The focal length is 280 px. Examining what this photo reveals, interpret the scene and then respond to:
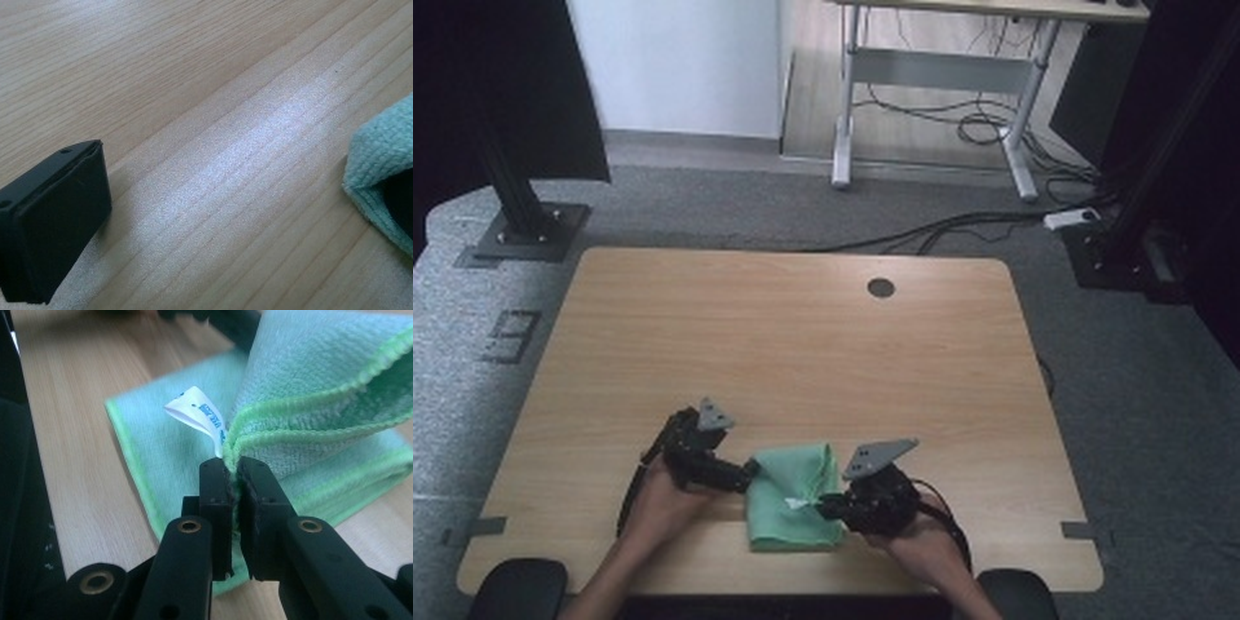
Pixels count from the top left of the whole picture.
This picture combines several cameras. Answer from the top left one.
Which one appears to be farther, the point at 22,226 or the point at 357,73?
the point at 357,73

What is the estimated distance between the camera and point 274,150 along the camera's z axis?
0.103m

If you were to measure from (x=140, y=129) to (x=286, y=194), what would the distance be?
0.195 ft

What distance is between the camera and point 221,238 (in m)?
0.092

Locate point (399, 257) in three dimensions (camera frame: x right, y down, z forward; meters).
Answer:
(0.063, 0.034, 0.087)

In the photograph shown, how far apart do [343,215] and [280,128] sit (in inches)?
1.52

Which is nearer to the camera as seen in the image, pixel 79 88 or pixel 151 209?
pixel 151 209

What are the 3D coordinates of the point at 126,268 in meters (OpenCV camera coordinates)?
(-0.025, 0.036, 0.090)

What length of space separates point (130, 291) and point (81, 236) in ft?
0.086

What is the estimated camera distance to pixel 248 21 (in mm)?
129

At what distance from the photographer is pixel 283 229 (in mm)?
92

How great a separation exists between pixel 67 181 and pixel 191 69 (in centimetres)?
7.1

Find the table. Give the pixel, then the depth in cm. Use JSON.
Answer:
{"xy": [258, 149], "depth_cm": 10.4}

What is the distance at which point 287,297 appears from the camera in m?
0.084

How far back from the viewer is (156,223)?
95mm

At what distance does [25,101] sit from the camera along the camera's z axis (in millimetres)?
117

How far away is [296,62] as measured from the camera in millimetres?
119

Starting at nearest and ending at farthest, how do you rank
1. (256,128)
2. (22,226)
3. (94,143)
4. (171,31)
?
(22,226) → (94,143) → (256,128) → (171,31)
